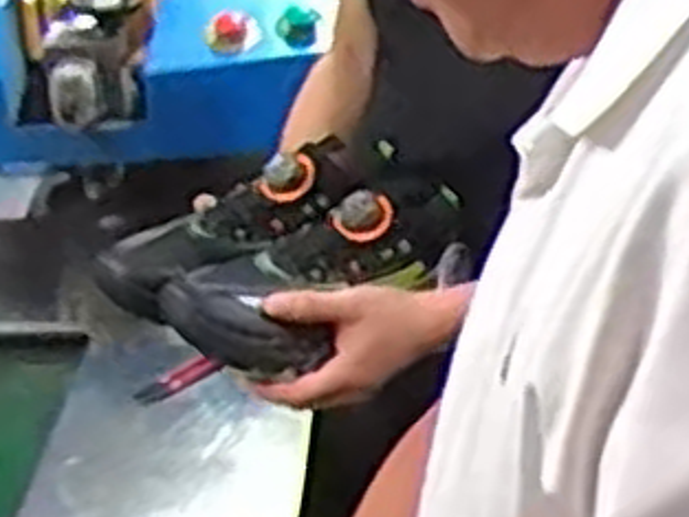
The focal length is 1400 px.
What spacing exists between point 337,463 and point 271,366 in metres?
0.137

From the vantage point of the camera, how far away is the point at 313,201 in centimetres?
102.1

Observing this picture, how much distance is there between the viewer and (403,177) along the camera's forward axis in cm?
105.3

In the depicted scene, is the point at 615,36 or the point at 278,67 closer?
the point at 615,36

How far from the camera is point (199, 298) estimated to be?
3.105ft

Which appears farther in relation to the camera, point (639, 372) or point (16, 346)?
point (16, 346)

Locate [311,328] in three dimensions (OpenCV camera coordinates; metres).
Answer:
(-0.021, 0.047, 0.944)

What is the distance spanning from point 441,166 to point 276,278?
15.7cm

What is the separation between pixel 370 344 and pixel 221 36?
580 millimetres

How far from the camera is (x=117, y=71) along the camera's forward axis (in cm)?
147.1

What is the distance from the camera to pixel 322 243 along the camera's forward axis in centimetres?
98.9

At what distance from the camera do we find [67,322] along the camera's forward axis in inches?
57.34

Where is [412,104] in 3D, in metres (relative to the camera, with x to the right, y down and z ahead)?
(0.052, -0.116, 1.059)

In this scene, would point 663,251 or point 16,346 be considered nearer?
point 663,251

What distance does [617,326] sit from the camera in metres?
0.391

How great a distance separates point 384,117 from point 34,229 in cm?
71.8

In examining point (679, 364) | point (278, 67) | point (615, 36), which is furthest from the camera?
point (278, 67)

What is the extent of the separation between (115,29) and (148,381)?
35.6 cm

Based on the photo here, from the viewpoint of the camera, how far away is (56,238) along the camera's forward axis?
1652mm

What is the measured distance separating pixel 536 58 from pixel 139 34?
929mm

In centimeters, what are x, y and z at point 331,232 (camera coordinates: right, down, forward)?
(-0.9, -1.8, 98.7)

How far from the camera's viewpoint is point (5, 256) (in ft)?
5.454

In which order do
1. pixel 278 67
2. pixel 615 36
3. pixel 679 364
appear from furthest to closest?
1. pixel 278 67
2. pixel 615 36
3. pixel 679 364
